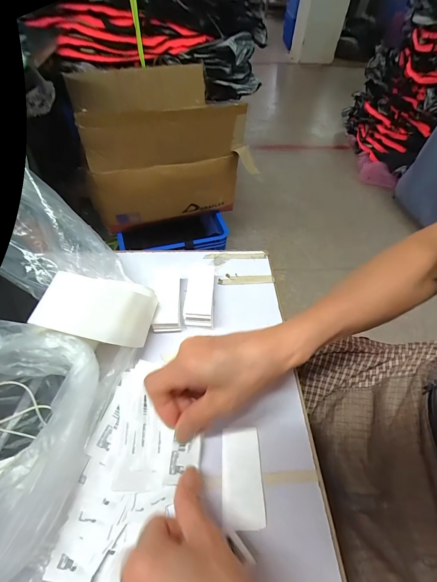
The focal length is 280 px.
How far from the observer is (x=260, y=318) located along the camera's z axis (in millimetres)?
358

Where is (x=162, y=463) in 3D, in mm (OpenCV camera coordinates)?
(-48, 148, 244)

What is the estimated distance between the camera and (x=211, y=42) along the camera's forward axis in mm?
1090

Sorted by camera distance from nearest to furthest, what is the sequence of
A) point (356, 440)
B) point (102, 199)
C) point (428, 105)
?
1. point (356, 440)
2. point (102, 199)
3. point (428, 105)

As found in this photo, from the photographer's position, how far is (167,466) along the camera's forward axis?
24.4cm

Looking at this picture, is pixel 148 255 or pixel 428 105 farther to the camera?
pixel 428 105

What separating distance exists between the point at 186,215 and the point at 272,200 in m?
0.877

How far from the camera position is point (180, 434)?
237 millimetres

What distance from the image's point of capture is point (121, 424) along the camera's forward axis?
247mm

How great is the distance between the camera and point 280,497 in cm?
24.5

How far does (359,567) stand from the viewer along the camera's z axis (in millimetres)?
255

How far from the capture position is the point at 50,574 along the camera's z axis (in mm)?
187

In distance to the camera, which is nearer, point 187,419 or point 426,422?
point 187,419

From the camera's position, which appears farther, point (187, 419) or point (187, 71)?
point (187, 71)

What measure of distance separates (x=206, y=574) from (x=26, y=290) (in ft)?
0.959

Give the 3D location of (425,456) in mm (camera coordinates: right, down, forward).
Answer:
(185, 148, 255)

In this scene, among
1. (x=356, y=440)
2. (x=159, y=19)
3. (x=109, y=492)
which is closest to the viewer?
(x=109, y=492)

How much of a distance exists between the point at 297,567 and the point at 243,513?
0.173 ft

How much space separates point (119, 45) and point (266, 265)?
1.230 metres

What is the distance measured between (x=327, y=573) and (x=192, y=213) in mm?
1043

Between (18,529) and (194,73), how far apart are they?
1288 millimetres

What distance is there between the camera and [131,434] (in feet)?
0.805

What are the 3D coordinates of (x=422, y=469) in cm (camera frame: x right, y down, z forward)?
(18.0, 15.8, 25.1)
